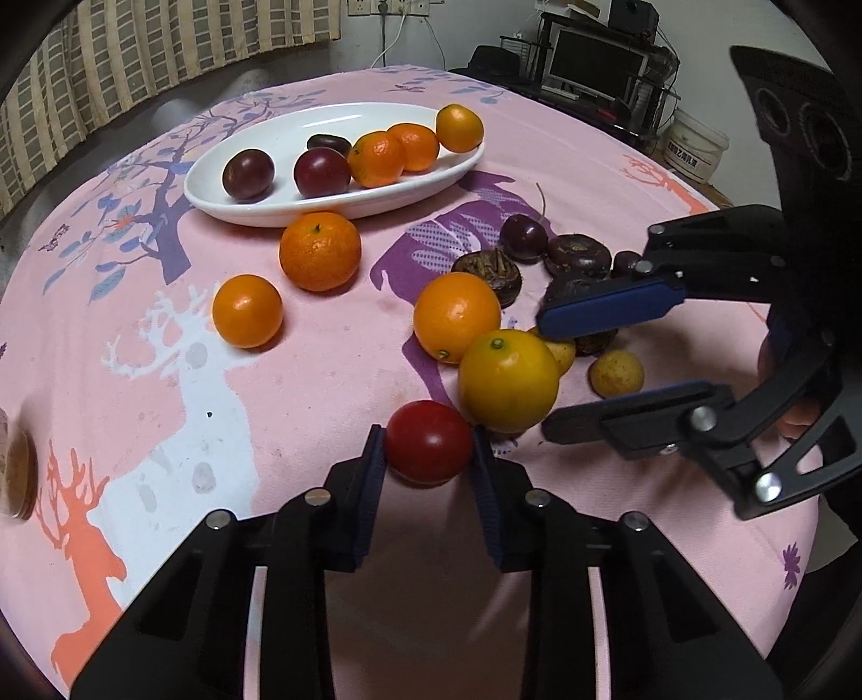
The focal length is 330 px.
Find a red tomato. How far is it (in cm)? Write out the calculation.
Pixel: (428, 440)
Endpoints: (384, 443), (473, 443)
Size in the image = 473 - 384 = 89 px
Physical size: about 3.0 cm
Depth = focal length * physical size / size in the image = 330 * 3.0 / 89 = 11.1 cm
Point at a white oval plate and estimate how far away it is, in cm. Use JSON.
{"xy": [269, 208], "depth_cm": 15.4}
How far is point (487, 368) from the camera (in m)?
0.104
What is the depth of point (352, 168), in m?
0.199
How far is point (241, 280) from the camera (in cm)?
13.5
